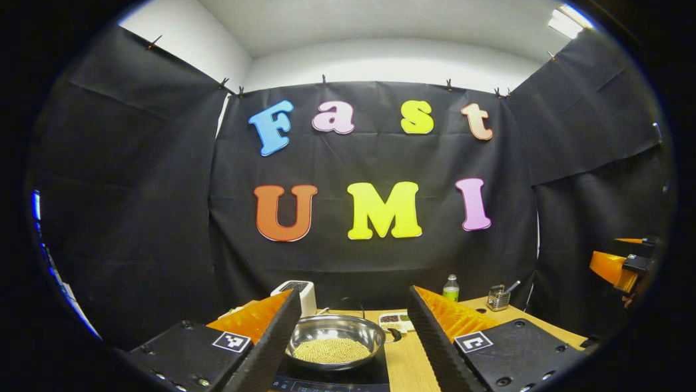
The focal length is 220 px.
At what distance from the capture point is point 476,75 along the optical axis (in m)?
1.166

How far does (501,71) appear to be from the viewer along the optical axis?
116.2cm

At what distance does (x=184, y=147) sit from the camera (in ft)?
2.687

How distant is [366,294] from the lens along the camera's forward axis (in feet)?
2.863

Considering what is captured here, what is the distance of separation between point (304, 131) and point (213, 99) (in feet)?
2.204

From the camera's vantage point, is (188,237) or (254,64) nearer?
(188,237)

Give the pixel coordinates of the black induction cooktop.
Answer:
(334, 382)

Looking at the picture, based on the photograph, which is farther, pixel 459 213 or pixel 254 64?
pixel 254 64

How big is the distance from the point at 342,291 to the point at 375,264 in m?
0.207

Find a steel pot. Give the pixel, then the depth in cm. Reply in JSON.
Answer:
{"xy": [334, 342], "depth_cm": 44.6}

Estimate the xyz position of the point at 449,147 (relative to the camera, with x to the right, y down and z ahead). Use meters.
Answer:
(0.534, -0.296, 1.005)

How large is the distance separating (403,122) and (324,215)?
70.5 centimetres

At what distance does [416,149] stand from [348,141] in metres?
0.360

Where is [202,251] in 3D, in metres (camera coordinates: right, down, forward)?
(-0.701, 0.293, 0.818)

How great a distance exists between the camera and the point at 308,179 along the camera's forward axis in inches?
40.89

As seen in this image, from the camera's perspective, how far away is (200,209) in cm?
87.4

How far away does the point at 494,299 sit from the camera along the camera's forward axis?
0.575 meters

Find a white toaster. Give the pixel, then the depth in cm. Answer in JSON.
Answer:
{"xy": [308, 299], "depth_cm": 67.9}

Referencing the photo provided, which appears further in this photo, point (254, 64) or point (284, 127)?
point (254, 64)

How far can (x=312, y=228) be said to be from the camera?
38.42 inches
